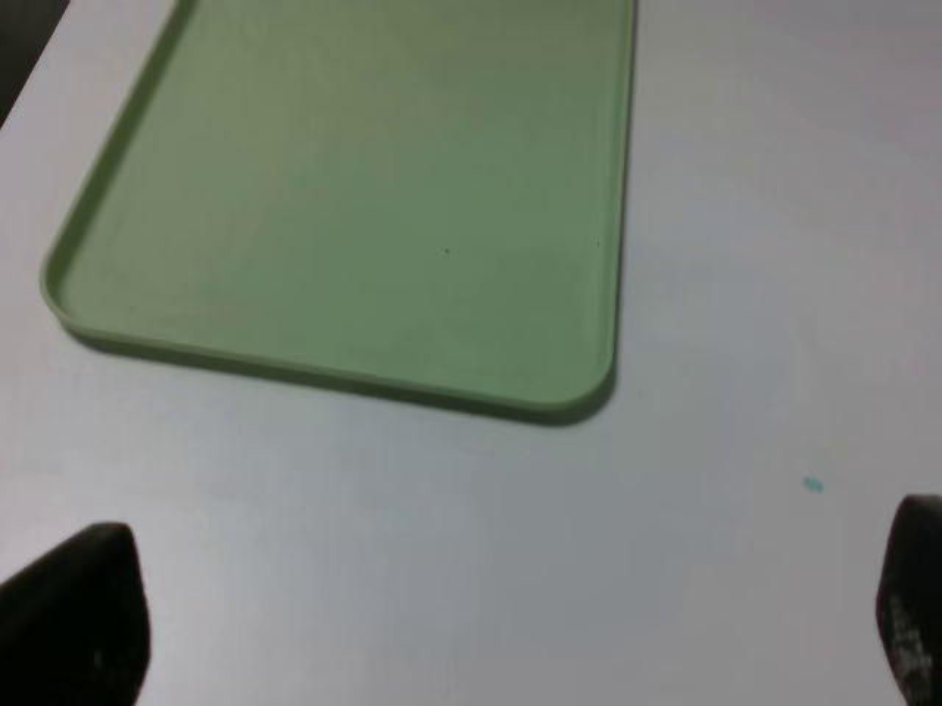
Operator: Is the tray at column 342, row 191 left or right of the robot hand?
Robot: left
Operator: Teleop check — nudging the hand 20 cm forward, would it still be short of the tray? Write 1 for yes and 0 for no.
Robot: 1
